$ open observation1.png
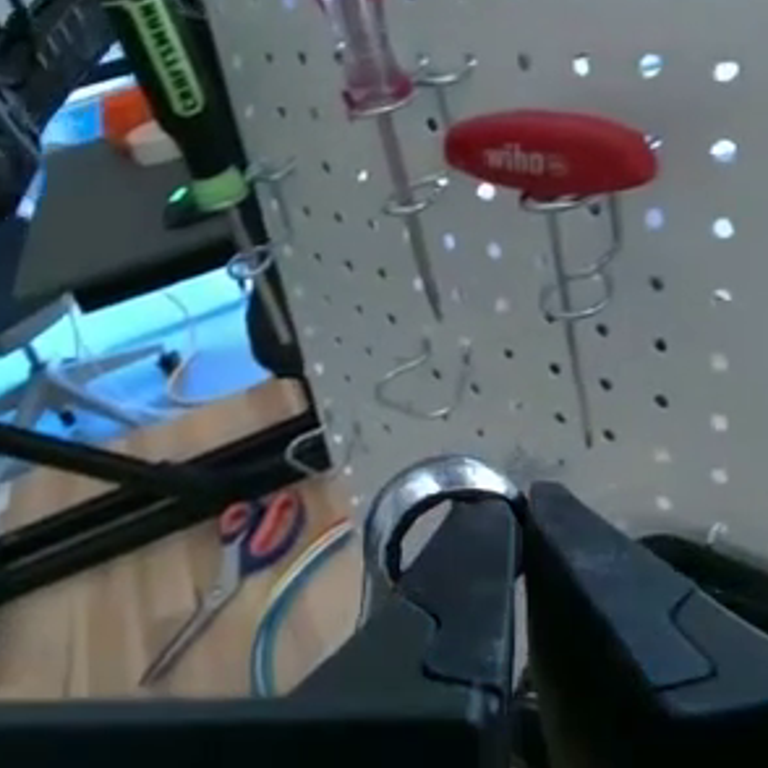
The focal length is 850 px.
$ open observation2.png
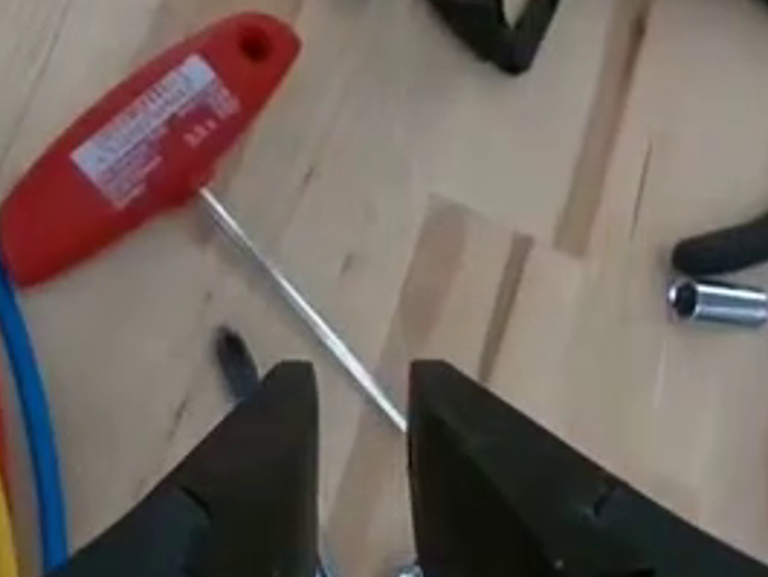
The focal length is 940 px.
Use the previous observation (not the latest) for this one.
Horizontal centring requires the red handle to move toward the left.
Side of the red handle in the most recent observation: left.
